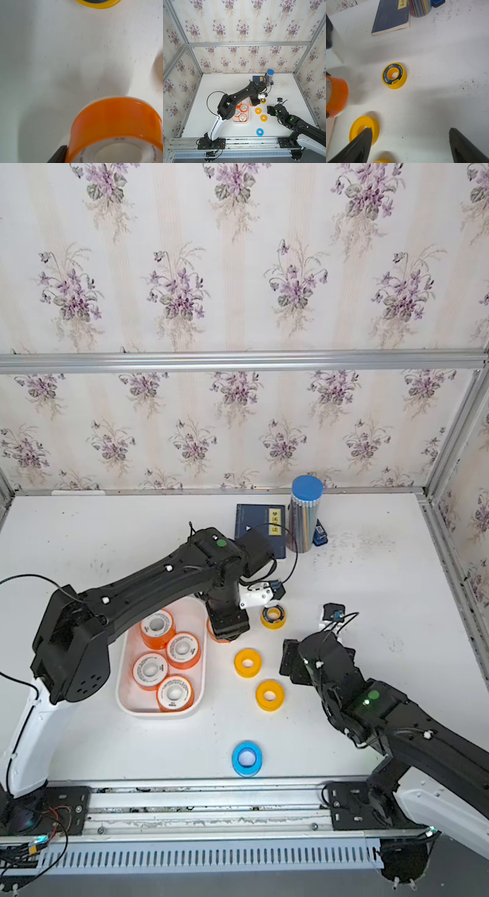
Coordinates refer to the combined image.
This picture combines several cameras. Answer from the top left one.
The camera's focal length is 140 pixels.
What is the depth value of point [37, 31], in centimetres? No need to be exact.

15 cm

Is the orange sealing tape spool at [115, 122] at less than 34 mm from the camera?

no

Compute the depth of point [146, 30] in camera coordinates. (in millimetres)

116 mm

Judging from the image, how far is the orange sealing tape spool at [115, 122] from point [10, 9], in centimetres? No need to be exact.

14 cm

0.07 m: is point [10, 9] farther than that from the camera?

yes

